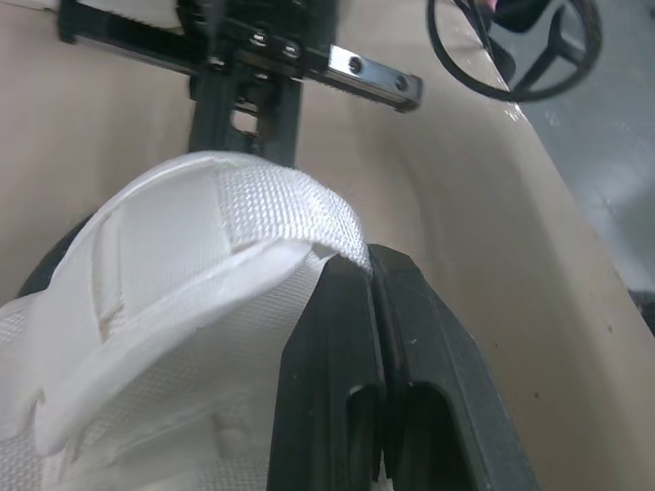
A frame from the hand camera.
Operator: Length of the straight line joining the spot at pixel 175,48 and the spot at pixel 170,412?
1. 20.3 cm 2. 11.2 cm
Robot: 2
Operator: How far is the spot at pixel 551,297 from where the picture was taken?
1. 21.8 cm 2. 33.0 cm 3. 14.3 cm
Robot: 1
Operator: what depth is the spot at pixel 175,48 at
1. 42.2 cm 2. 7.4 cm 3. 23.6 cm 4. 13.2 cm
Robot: 4
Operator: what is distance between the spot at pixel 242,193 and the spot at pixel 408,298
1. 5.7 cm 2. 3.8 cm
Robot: 2
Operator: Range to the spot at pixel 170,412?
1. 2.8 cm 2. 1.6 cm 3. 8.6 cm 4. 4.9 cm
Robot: 3
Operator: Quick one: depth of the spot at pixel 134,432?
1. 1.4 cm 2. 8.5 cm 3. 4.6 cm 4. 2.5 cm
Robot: 2
